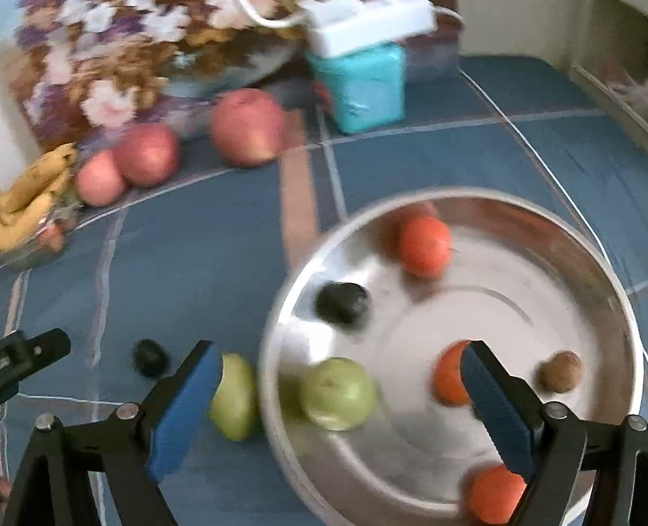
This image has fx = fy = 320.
(1) Tell me the distance between the brown kiwi located at [559, 370] and the surface at [450, 416]. Measure in inches.
Solution: about 2.8 inches
(2) Is the white box located at [367, 18] less than 16 inches away from where the picture was taken? Write 1 for yes and 0 for no.
Solution: 1
(3) In this picture, how far from the camera is the surface at [349, 511] in inches?
Solution: about 4.9 inches
(4) the camera and the steel bowl located at [598, 274] less than 10 inches apart? Write 1 for yes and 0 for no.
Solution: 1
(5) What depth does the camera see the brown kiwi located at [559, 370] at in inches?
Solution: about 5.6 inches
(6) Find the depth of the surface at [83, 336]. Measure in inches.
Solution: about 9.3 inches
(7) Tell me: the floral painting located at [130, 27] or the green apple located at [337, 393], which is nearer the camera?
Solution: the green apple
